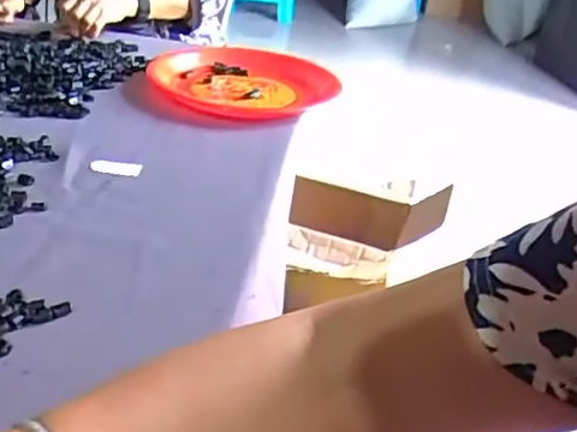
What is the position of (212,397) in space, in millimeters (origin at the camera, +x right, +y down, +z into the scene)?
(-36, 85, 325)

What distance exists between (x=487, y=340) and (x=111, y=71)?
2.515 ft

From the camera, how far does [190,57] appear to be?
3.316 ft

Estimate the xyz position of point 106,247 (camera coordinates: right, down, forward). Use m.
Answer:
(-0.154, 0.027, 0.574)

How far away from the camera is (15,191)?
0.628m

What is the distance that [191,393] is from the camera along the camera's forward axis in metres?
0.322

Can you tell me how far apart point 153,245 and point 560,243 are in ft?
1.254

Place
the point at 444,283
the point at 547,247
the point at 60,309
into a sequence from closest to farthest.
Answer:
the point at 547,247, the point at 444,283, the point at 60,309

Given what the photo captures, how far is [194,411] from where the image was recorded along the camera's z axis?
321 millimetres

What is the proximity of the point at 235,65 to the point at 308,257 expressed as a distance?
37.8 cm

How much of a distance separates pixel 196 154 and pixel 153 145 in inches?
2.00

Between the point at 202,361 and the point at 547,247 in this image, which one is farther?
the point at 202,361

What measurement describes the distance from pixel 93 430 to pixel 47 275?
0.244 m

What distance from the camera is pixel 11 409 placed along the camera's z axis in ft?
1.363

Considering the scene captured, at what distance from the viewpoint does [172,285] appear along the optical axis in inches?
21.52

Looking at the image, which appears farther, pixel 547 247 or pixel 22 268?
pixel 22 268

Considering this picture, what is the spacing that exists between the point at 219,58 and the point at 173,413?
2.509 feet

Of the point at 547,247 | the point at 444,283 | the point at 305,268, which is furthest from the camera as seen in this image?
the point at 305,268

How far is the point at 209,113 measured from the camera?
83.0cm

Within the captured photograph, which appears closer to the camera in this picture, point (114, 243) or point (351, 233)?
point (114, 243)

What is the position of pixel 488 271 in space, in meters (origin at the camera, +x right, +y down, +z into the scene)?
(0.086, 0.024, 0.307)

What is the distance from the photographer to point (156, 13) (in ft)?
3.855

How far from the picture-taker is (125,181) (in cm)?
68.3
